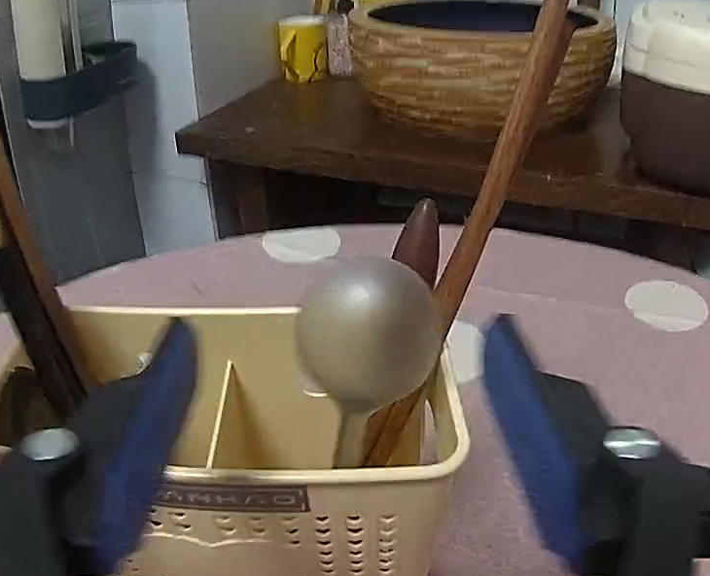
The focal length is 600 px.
Please report the distance between the lens and the grey spoon seen at <364, 337>. [millimetres]
Answer:
Close to 138 mm.
Distance of pixel <603, 536> relative to the grey spoon seen at <364, 337> in millimetres?
Answer:
About 78 mm apart.
distance camera pixel <340, 566>
[millimetres]
Answer:
Somewhere near 173 mm.
Report the depth value at pixel <60, 305>. [millimetres]
Answer:
About 191 mm.
